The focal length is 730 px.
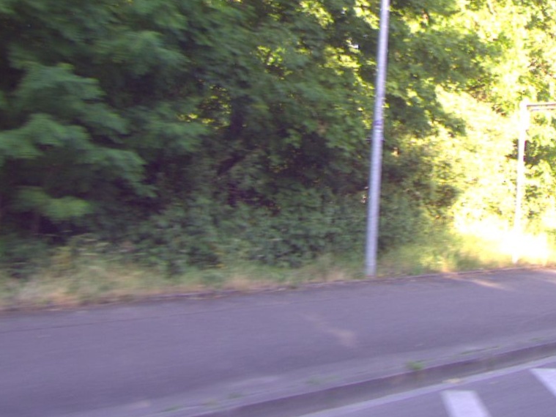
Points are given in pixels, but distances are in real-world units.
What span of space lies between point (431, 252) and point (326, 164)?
2637mm

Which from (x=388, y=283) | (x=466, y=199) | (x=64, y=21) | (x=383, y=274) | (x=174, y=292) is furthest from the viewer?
(x=466, y=199)

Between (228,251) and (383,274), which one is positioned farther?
(383,274)

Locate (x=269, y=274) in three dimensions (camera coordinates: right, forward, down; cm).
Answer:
(-11, 1008, 88)

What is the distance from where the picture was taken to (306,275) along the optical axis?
10.3 m

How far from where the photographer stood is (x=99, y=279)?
26.9ft

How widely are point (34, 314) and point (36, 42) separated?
322 centimetres

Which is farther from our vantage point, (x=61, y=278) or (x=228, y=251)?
(x=228, y=251)

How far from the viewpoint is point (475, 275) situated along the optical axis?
11677 millimetres

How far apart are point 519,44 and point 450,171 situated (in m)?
4.93

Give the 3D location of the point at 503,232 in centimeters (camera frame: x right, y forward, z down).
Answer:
(494, 1585, 50)

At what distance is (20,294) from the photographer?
7.85 m

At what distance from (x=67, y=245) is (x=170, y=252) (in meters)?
1.58

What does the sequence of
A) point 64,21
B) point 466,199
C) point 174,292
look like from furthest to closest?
point 466,199, point 174,292, point 64,21

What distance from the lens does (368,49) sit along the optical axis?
13.4 meters

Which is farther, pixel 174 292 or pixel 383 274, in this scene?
pixel 383 274

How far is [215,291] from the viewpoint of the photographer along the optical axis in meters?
8.99

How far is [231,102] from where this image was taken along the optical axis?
37.7 ft

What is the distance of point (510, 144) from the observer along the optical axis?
704 inches

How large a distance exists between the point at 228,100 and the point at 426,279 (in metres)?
4.09

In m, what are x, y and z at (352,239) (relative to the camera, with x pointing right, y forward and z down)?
(1.41, 13.69, 0.56)

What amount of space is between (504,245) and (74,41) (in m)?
8.76

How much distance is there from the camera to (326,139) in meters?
13.2
